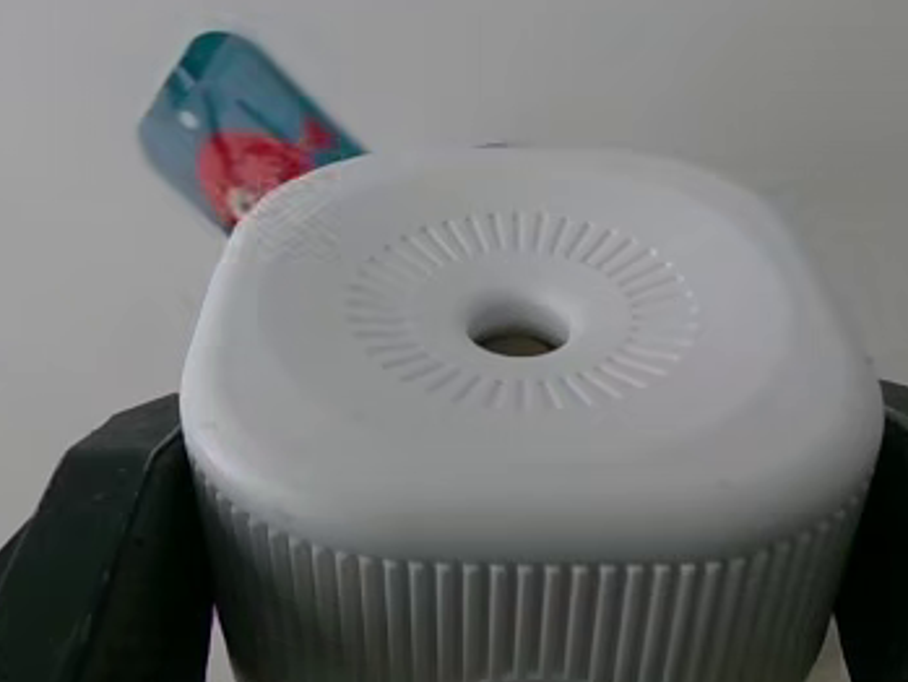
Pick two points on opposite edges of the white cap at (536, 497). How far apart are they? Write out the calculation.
Physical size ≈ 4.8 cm
Edge pixels: (204, 497), (859, 497)
Apparent size = 859 - 204 = 655 px
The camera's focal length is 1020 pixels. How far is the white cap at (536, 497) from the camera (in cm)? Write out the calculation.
Depth = focal length × physical size / apparent size = 1020 × 4.8 / 655 = 7.5 cm
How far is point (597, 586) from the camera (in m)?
0.070
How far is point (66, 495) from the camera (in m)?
0.074
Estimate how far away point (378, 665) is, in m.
0.075
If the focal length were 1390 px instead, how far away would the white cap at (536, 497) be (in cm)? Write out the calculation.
Depth = focal length × physical size / apparent size = 1390 × 4.8 / 655 = 10.2 cm
